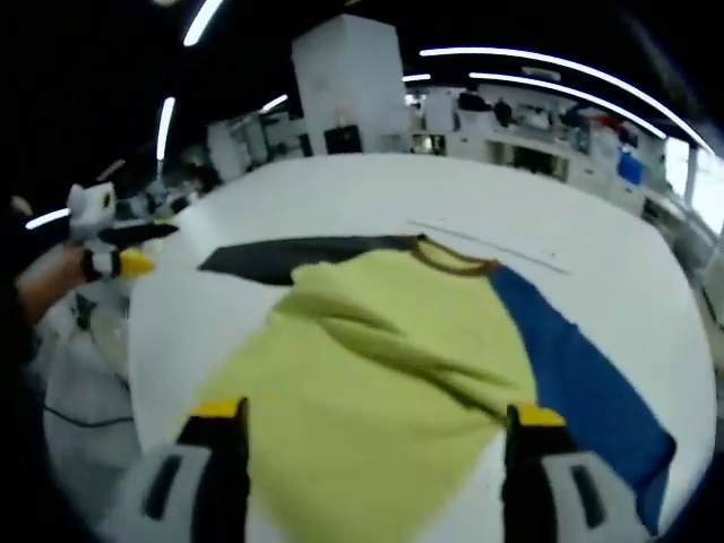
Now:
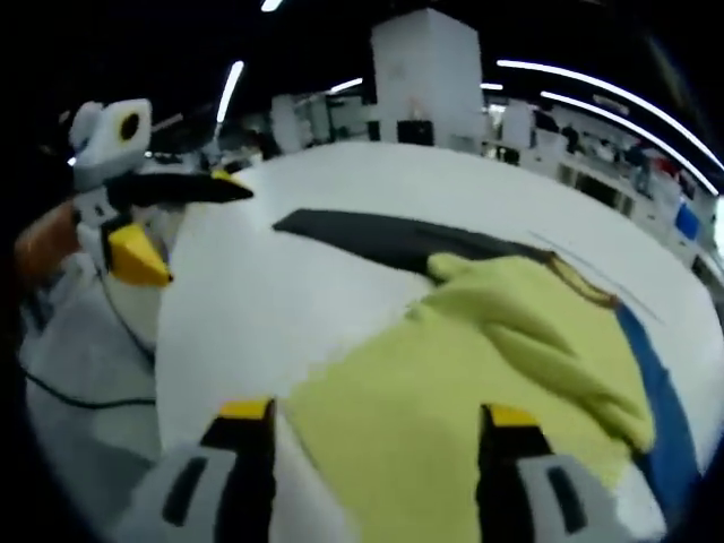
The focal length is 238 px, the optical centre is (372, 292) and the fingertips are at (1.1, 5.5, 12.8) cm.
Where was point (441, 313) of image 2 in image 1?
[286, 316]
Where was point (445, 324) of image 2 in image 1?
[289, 324]
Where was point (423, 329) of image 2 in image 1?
[275, 330]
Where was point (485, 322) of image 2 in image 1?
[320, 317]
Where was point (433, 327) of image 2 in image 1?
[281, 327]
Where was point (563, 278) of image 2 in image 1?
[426, 259]
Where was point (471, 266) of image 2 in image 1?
[318, 269]
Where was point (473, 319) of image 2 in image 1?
[310, 316]
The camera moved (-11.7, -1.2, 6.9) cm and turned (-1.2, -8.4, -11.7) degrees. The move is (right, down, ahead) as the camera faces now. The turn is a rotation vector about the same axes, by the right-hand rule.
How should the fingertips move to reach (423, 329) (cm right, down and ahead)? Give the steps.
In image 1: (275, 330)
Lens distortion: too large to triangulate
Depth ≈ 18.7 cm
Right of the camera ≈ 4.2 cm
Down from the camera ≈ 3.0 cm
From the fingertips = (right, down, depth) − fingertips = (4.2, 3.0, 18.7) − (1.1, 5.5, 12.8) = (3.1, -2.5, 5.9) cm
Between the fingers? no
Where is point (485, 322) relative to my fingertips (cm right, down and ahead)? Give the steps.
In image 1: (320, 317)
Lens distortion: too large to triangulate
Depth ≈ 18.0 cm
Right of the camera ≈ 9.4 cm
Down from the camera ≈ 2.5 cm
From the fingertips = (right, down, depth) − fingertips = (9.4, 2.5, 18.0) − (1.1, 5.5, 12.8) = (8.3, -3.0, 5.2) cm
Between the fingers? no
